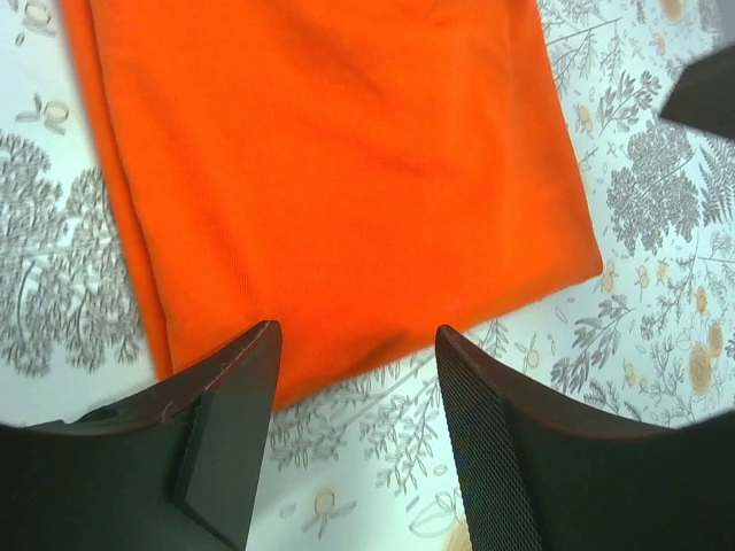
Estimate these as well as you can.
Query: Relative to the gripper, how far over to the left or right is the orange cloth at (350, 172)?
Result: 0.002 m left
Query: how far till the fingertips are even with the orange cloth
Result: 0.056 m
